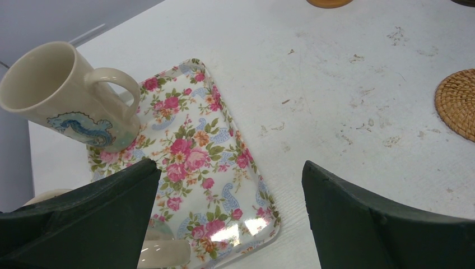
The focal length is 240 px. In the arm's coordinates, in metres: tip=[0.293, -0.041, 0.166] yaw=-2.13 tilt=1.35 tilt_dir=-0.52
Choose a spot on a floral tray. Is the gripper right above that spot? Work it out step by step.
Floral tray: pixel (215, 207)
Going straight down, the gripper lands at: (257, 209)
Error right in the image ≈ -0.052 m
Error up in the image ≈ 0.004 m
Image right, in the arm's axes = (cos(yaw), sin(yaw)) = (cos(-2.13), sin(-2.13)) = (-0.531, -0.848)
Image up, in the arm's axes = (-sin(yaw), cos(yaw)) = (0.848, -0.531)
Move = error right · image right + error up · image up = -0.052 · (-0.531, -0.848) + 0.004 · (0.848, -0.531) = (0.031, 0.042) m
Goal = tip + move = (0.293, -0.041) + (0.031, 0.042) = (0.324, 0.001) m
Distance to move = √(0.031² + 0.042²) = 0.052 m
Lined up (within 0.02 m)? 0.052 ≥ 0.02, so no
